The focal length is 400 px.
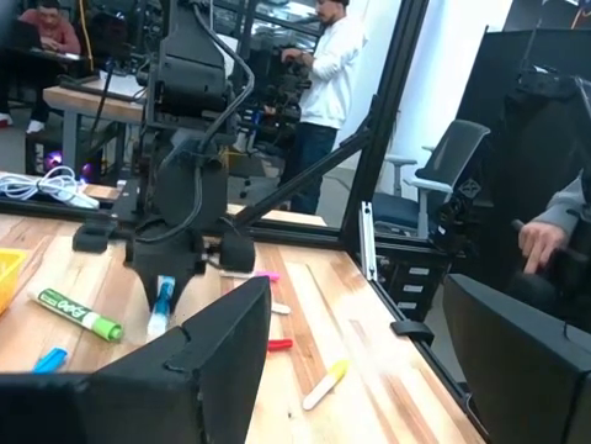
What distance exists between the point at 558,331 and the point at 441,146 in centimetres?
253.9

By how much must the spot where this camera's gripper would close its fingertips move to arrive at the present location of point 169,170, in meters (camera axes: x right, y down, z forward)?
(-0.120, -0.062, 0.226)

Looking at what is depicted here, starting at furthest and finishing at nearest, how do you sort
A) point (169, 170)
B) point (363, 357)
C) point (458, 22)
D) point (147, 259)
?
point (458, 22), point (363, 357), point (147, 259), point (169, 170)

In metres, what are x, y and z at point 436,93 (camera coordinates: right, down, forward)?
(1.309, -1.192, 3.607)

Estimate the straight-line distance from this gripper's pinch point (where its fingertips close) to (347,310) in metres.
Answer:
0.483

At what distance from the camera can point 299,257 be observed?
2.338 feet

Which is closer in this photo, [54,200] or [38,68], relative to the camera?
[54,200]

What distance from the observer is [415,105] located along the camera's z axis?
3776 mm

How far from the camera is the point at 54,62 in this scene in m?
3.621

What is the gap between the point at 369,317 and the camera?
57.0 cm

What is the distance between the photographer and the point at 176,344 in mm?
68

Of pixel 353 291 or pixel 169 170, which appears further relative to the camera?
pixel 353 291

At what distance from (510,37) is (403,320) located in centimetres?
259.9

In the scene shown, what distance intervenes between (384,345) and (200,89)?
0.374 m

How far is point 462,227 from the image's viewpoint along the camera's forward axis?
0.823m

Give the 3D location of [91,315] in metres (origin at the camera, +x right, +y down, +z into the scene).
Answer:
(-0.211, 0.097, 0.429)

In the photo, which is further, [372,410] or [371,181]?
[371,181]

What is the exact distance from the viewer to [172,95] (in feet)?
1.225

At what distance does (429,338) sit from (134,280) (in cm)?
40.2

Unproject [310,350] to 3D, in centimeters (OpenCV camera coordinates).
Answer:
(1.9, 15.2, 47.0)

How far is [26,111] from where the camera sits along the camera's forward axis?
3.778 m

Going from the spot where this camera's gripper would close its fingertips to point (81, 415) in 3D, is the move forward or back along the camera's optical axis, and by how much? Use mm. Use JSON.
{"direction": "back", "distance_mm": 71}

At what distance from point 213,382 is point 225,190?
29.9 cm

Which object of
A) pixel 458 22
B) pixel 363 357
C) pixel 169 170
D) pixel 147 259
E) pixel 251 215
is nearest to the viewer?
pixel 169 170

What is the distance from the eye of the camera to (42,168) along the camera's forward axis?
7.822 ft

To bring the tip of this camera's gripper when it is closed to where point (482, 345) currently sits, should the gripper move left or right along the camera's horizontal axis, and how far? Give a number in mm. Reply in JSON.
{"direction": "right", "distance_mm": 22}

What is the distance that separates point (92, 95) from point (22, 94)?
8.212 ft
